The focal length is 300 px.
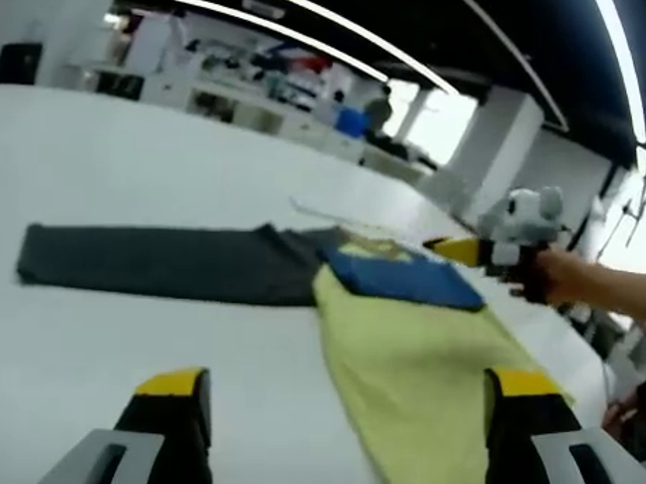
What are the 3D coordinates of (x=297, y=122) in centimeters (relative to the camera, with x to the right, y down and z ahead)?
(-21.9, -96.1, 227.2)

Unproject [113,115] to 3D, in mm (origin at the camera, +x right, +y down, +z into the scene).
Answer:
(-548, -324, 578)

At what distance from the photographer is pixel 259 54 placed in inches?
206.59

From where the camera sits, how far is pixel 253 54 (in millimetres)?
5230

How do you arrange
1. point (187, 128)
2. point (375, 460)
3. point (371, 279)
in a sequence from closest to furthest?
point (375, 460) < point (371, 279) < point (187, 128)

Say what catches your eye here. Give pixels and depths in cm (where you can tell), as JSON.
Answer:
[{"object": "dark grey sleeve", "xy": [150, 260], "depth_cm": 25.0}, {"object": "blue panel", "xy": [396, 278], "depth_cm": 41.6}, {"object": "white table", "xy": [52, 366]}]

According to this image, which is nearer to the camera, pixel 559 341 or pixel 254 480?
pixel 254 480

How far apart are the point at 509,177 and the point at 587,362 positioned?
4.306 meters

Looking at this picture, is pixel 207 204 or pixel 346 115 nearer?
pixel 207 204

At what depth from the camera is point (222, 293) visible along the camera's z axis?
25.6cm

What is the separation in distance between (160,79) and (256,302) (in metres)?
2.156

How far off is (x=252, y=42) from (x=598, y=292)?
21.970ft

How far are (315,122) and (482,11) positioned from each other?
7.288 feet

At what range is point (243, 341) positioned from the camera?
224mm

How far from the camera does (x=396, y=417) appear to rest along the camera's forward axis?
204mm

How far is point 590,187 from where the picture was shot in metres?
3.121

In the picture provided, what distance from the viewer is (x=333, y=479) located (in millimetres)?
145

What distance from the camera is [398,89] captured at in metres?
5.780
